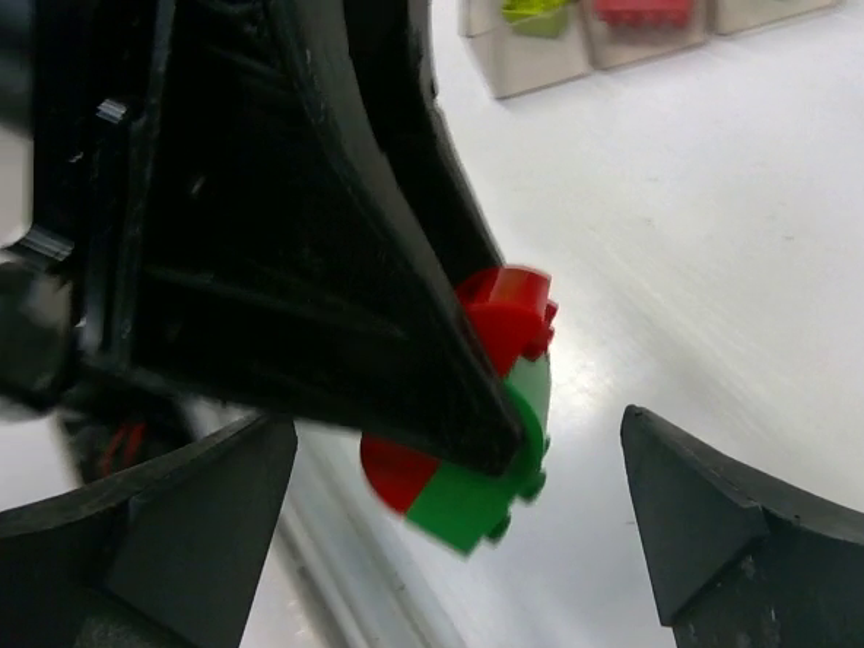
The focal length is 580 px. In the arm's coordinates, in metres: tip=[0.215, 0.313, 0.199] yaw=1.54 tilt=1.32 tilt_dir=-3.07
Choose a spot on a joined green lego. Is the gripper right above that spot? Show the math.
Joined green lego: at (463, 504)
Spot straight below the gripper: (455, 419)
Error right in the picture ≈ 0.005 m
Error up in the picture ≈ -0.023 m
Picture right, in the arm's axes = (cos(yaw), sin(yaw)) = (cos(1.54), sin(1.54)) = (0.031, 1.000)
Picture up, in the arm's axes = (-sin(yaw), cos(yaw)) = (-1.000, 0.031)
Move = error right × picture right + error up × picture up = 0.005 × (0.031, 1.000) + (-0.023) × (-1.000, 0.031) = (0.023, 0.004) m
Target = tip + move = (0.215, 0.313) + (0.023, 0.004) = (0.238, 0.317) m
Length of the move = √(0.023² + 0.004²) = 0.023 m
Lined up (within 0.02 m)? 0.023 ≥ 0.02, so no
